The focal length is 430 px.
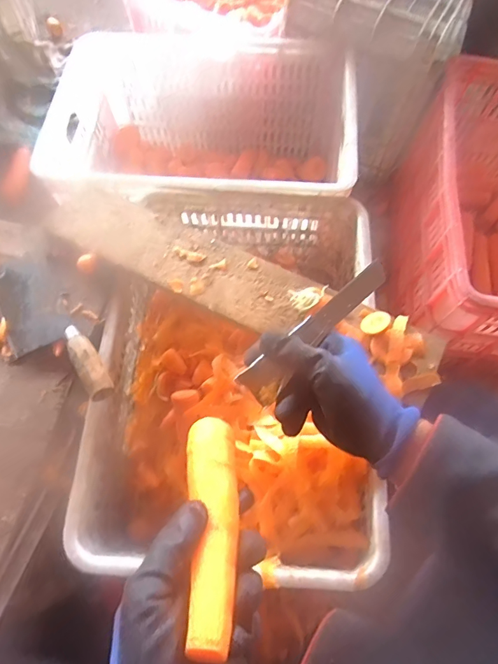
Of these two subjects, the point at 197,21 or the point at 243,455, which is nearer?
the point at 243,455

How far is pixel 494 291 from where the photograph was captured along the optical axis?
37.02 inches

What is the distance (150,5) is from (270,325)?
2.497ft

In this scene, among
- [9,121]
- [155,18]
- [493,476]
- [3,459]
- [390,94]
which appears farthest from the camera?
[9,121]

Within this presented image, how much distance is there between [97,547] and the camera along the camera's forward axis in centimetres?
52.2

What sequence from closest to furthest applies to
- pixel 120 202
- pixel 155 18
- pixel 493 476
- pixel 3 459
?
pixel 493 476 < pixel 3 459 < pixel 120 202 < pixel 155 18

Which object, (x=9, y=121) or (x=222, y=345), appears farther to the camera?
(x=9, y=121)

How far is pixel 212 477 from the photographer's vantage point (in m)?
0.320

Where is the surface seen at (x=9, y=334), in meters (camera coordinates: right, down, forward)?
(-0.304, 0.003, 0.548)

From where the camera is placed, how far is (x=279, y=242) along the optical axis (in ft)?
2.478

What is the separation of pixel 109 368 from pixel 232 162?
596 millimetres

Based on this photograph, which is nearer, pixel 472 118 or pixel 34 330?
pixel 34 330

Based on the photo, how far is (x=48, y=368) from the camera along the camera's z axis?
53.3 centimetres

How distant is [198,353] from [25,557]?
0.332 meters

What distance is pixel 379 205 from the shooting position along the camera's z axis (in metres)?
1.033

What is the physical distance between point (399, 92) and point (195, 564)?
2.718 ft

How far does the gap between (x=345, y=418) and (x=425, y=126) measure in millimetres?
656

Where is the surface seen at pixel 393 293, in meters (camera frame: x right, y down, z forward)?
(0.294, -0.078, 0.878)

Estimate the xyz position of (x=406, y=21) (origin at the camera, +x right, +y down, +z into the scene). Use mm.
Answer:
(261, -514, 715)

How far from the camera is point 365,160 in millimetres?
980

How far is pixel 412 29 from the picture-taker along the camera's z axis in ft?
2.338

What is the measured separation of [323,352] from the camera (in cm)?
36.1

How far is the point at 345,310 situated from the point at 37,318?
397 mm
